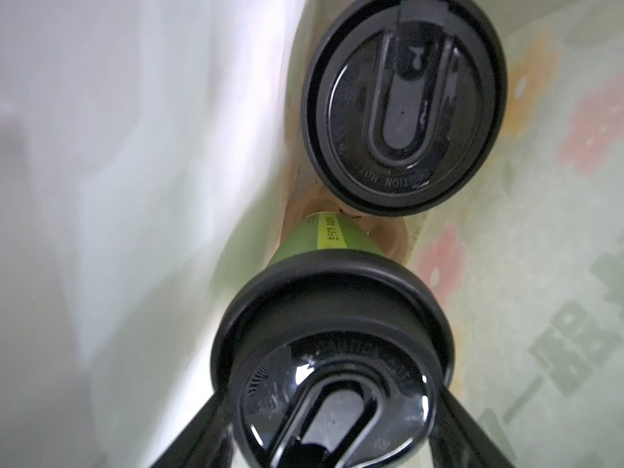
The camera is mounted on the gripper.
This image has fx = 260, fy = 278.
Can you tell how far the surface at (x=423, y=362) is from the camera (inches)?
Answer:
2.9 inches
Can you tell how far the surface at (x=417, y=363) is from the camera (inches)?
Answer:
2.9 inches
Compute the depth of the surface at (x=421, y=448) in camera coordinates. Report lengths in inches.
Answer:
3.3 inches
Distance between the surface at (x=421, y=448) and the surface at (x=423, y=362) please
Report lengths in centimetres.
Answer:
3.3 centimetres
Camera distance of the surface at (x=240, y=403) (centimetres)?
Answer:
7.7 centimetres
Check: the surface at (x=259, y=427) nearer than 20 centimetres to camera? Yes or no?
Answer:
yes
